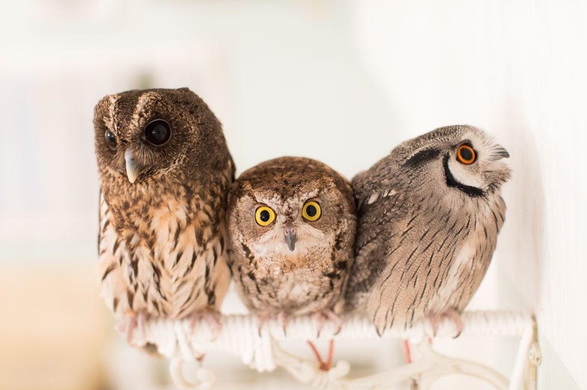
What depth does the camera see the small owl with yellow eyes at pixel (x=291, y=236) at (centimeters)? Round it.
72 cm.
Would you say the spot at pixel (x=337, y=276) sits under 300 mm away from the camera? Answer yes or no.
No.
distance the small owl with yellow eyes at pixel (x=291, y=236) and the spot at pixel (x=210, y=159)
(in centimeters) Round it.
12 cm.
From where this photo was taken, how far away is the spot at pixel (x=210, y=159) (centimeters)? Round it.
75 cm.
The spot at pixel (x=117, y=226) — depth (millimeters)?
764 mm.
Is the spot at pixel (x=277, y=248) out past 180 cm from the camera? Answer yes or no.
No.
